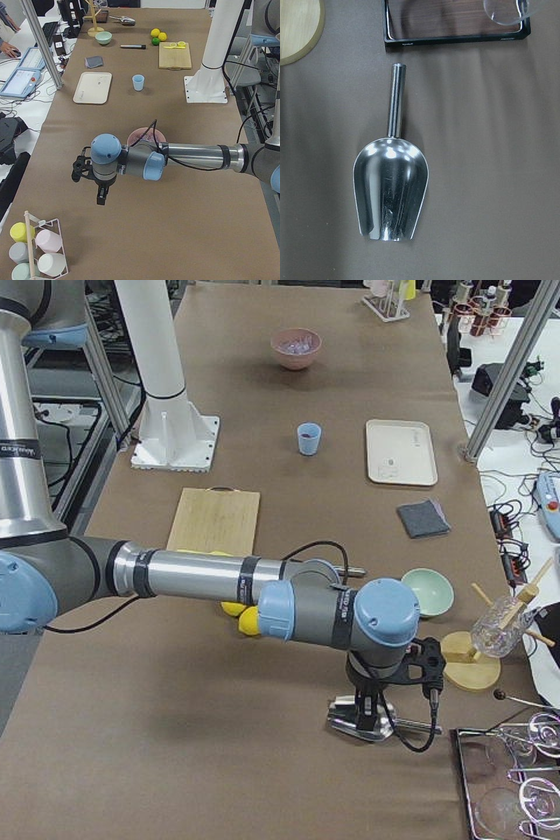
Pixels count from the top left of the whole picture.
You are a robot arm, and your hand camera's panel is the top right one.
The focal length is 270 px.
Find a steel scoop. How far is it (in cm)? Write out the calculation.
Pixel: (391, 195)
Edge pixels: (390, 82), (390, 241)
Size in the image = 241 − 82 = 159 px
Physical size ≈ 21.4 cm
Distance = focal length × physical size / size in the image = 270 × 21.4 / 159 = 36.3 cm
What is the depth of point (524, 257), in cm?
38.2
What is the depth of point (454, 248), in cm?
38.2
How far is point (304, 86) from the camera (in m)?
0.394
